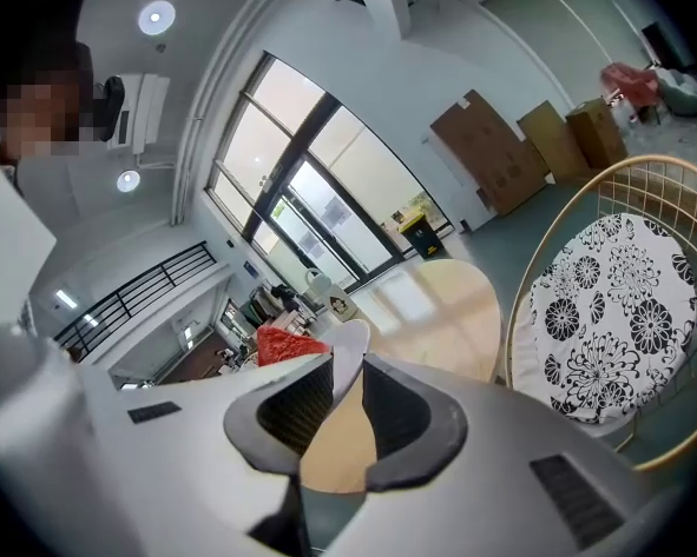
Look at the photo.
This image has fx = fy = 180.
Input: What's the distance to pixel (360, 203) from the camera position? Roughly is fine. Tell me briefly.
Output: Depth: 2.6 meters.
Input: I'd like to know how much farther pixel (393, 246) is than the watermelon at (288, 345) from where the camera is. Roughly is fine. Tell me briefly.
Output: Around 2.6 meters, I think.
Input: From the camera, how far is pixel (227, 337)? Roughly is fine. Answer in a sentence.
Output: It's about 5.7 meters away.
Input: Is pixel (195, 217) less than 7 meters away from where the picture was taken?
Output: yes
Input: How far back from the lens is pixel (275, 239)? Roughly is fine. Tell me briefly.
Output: Roughly 3.6 meters from the viewpoint.
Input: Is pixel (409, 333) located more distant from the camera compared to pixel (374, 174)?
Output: no
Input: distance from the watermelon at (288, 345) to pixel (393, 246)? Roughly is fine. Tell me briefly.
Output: 2.8 meters
